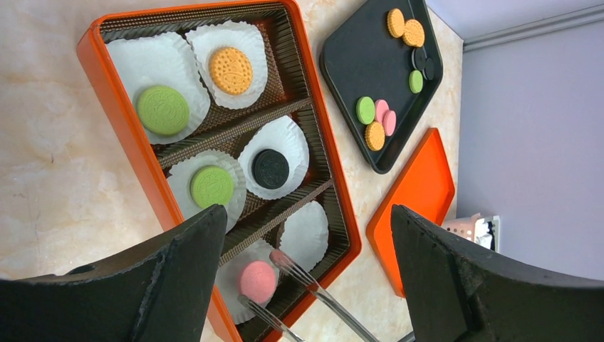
[request] Were the green cookie at (162, 107) dragged directly toward the gripper, would it drift right or left in this view?
[reply] right
[request] Would telling the robot to swing its gripper rightward in the camera frame send it toward it or away from it, with respect to the black cookie at (269, 165)?
[reply] away from it
[request] Taking image rows numbered from the top, is the row of the pink cookie at (256, 279) minus the row of the green cookie at (162, 107) positive or negative?
[reply] positive
[request] If I want to set a napkin beside the black cookie at (269, 165) on the side facing the green cookie at (162, 107), which side of the black cookie at (269, 165) is that in the image, left or right?
[reply] left
